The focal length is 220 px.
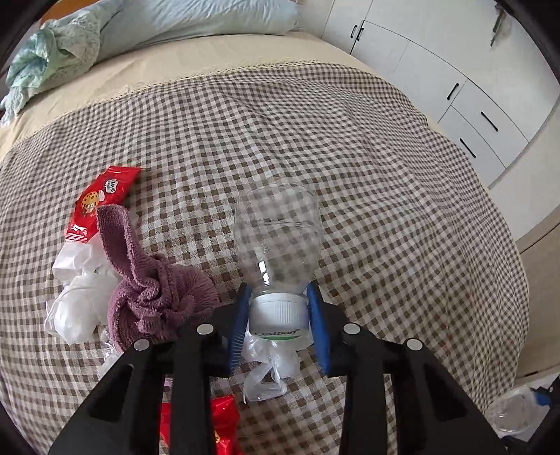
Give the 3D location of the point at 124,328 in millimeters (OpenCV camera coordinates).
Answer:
(-71, 43, 75)

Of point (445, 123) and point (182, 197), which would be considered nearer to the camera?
point (182, 197)

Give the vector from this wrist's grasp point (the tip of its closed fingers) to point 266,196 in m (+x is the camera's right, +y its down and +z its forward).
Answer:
(-0.006, -0.059, 0.001)

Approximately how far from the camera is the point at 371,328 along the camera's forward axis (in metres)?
0.158

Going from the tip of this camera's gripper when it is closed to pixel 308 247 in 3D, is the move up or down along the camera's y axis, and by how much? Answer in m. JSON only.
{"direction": "up", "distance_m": 0.028}

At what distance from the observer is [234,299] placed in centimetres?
14.9

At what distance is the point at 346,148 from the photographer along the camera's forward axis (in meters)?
0.259

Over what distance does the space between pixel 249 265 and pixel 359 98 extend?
0.455m

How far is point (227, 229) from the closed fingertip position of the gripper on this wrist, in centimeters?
7.2

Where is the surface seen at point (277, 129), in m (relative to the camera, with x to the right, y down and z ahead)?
(0.001, -0.134, 0.251)

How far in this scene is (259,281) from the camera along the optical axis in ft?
0.376

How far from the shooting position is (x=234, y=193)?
0.194m

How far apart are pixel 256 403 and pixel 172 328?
0.082 m

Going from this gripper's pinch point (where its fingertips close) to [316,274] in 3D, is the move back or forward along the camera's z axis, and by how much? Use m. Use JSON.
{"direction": "forward", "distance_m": 0.040}

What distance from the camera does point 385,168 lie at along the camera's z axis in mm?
264

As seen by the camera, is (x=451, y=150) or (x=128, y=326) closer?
(x=128, y=326)

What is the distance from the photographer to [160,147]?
0.681 ft

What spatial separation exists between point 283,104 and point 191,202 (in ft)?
0.737

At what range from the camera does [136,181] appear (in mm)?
181

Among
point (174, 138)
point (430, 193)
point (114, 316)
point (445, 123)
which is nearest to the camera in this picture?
point (114, 316)

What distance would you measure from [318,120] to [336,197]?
0.481 ft

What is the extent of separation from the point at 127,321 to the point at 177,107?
282 millimetres

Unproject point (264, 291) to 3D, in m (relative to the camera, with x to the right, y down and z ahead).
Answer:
(-0.006, 0.030, 0.111)

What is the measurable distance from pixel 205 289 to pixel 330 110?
335 mm

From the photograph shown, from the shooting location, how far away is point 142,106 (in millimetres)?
235

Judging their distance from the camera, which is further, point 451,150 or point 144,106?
point 451,150

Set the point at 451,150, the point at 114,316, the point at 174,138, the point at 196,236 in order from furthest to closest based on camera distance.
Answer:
the point at 451,150, the point at 174,138, the point at 196,236, the point at 114,316
